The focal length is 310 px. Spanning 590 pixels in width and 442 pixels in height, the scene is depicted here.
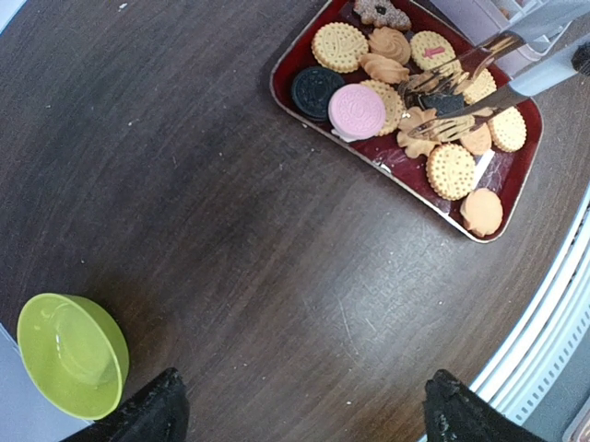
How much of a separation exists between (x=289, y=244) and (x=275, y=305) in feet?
0.17

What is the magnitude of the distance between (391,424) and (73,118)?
42.9 centimetres

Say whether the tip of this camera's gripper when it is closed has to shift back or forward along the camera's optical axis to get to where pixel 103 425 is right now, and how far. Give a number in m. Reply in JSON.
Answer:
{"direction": "back", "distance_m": 0.038}

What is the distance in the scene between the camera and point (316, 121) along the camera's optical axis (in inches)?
9.13

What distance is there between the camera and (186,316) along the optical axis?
24.1 centimetres

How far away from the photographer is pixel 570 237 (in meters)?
0.27

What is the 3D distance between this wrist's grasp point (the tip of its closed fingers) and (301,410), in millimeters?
192

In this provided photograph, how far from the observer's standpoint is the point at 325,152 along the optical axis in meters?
0.24

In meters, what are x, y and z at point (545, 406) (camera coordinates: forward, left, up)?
(0.271, -0.313, -0.227)

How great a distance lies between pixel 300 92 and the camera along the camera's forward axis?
0.23 meters

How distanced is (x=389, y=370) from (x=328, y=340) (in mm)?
67

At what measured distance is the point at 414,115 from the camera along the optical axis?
225 mm

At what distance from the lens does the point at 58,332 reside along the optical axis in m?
0.21

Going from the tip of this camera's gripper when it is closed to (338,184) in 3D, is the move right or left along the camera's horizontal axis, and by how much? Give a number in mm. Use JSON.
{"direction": "right", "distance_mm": 28}

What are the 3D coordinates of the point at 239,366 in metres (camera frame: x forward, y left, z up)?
(0.245, 0.055, -0.117)

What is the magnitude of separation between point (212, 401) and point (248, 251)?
14.3 cm

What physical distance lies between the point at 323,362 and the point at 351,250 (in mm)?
100

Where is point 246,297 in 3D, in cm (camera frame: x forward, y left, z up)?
(24.4, 4.6, -5.4)

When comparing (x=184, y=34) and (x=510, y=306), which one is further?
(x=510, y=306)

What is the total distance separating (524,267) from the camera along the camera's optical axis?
26.1cm

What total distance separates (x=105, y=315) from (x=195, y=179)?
0.14 m

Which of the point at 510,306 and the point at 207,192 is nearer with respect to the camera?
the point at 207,192

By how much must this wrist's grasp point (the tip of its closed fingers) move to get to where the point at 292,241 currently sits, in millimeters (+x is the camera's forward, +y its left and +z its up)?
(152, 9, 44)

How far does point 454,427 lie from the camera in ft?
0.23
